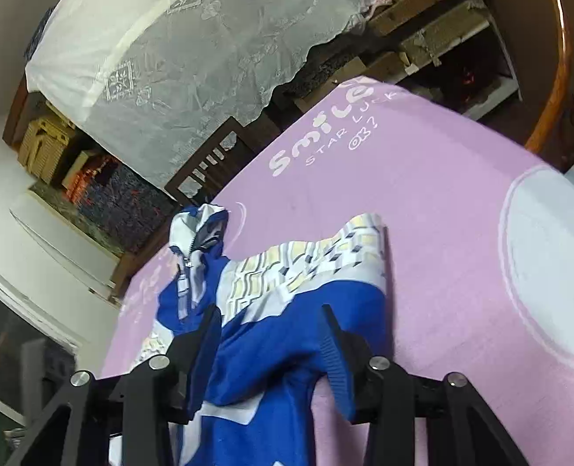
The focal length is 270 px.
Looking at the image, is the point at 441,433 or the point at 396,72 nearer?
the point at 441,433

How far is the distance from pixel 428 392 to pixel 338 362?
34mm

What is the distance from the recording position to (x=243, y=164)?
1.078 m

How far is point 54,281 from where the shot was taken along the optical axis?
1.044 meters

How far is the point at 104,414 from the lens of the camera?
5.4 cm

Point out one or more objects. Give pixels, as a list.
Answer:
- chair (210, 164)

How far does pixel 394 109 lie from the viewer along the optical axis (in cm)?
33.2

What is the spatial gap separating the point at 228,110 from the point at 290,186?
2.412ft

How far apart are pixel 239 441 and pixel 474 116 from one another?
5.193 ft

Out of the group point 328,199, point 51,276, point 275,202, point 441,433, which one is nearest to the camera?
point 441,433

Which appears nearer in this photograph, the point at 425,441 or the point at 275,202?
the point at 425,441

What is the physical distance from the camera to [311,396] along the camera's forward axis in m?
0.168

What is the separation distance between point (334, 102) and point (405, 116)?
0.202 metres

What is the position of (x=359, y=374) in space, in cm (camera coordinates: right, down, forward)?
(2.3, 4.4, 7.4)

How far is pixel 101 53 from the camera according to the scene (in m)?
0.719

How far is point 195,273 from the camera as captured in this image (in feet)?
1.197

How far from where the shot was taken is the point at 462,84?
986mm

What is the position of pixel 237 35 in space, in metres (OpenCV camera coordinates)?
(-0.169, -0.746, 0.802)
